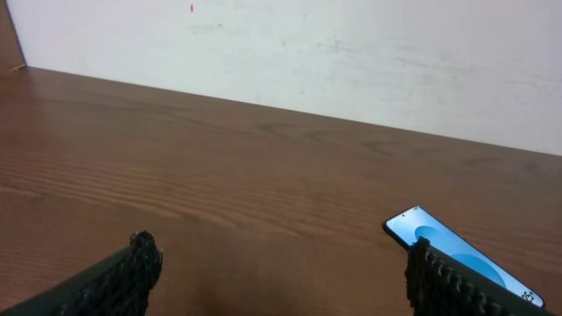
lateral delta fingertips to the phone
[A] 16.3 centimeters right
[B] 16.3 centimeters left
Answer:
[A]
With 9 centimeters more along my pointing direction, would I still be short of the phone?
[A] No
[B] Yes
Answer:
[B]
